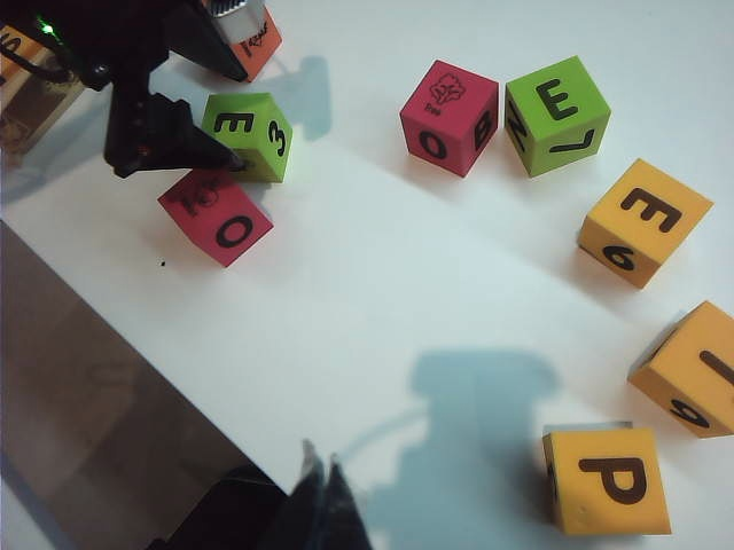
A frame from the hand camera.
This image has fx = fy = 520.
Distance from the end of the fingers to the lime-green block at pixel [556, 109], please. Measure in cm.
31.4

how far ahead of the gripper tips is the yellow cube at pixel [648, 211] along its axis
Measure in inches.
8.8

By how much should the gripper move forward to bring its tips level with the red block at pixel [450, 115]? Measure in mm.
300

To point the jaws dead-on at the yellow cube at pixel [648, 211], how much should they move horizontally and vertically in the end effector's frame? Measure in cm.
right 16.6, then down 4.8

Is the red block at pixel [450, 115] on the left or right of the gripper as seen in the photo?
right

